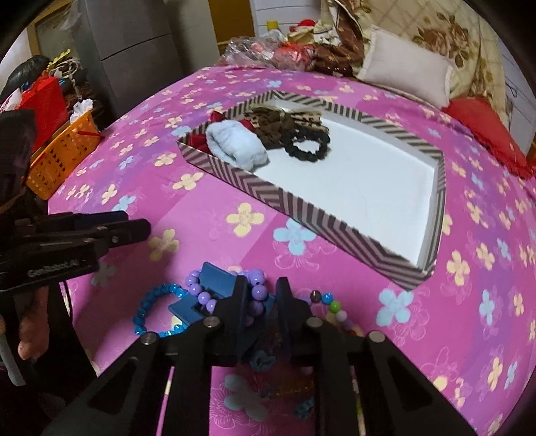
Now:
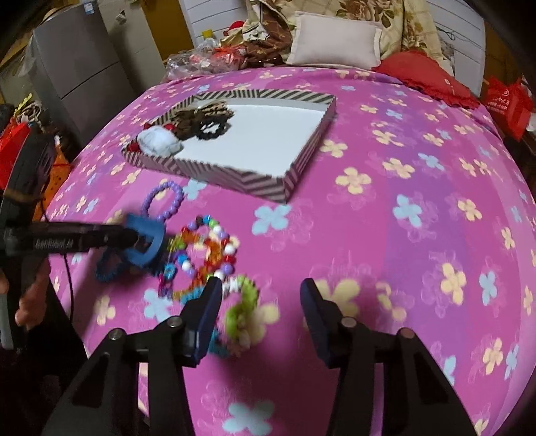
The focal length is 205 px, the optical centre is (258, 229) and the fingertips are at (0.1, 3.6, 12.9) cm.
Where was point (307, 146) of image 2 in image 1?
[436, 224]
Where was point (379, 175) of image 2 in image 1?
[474, 264]
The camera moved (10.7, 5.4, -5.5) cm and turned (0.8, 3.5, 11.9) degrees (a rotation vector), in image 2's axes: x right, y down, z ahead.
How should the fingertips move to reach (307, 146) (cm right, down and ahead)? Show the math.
Same point in image 1: (436, 224)
Lens distortion: too large to triangulate
Depth ≈ 20.8 cm
Right of the camera ≈ 5.4 cm
Down from the camera ≈ -9.2 cm
Offset = (right, down, depth) - fingertips = (5.4, -9.2, 20.8) - (0.1, 3.6, 12.9) = (5.3, -12.8, 7.9) cm
Between the fingers? no
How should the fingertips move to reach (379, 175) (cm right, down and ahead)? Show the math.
Same point in image 1: (474, 264)
Lens distortion: too large to triangulate
Depth ≈ 20.4 cm
Right of the camera ≈ 14.1 cm
Down from the camera ≈ -6.3 cm
Offset = (right, down, depth) - fingertips = (14.1, -6.3, 20.4) - (0.1, 3.6, 12.9) = (14.0, -9.9, 7.5) cm
Between the fingers? no
